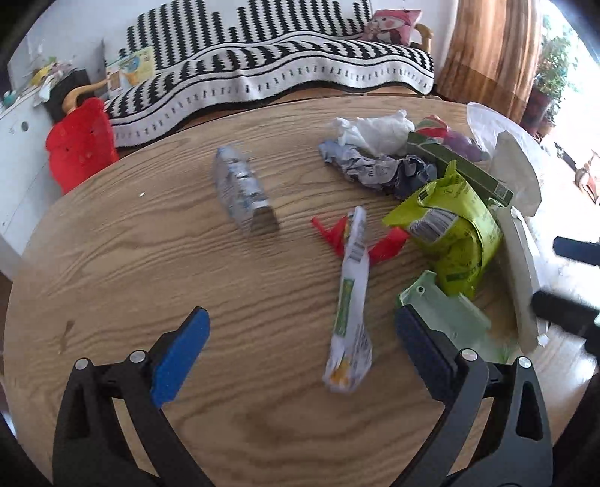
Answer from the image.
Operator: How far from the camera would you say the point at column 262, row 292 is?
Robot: ~14.4 cm
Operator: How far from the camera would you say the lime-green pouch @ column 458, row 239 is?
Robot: ~10.9 cm
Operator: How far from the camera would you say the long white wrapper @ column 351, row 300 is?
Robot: ~12.4 cm
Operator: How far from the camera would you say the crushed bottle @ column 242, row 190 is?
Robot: ~15.6 cm
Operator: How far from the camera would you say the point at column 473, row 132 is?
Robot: ~21.9 cm
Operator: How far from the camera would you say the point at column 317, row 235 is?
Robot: ~16.7 cm
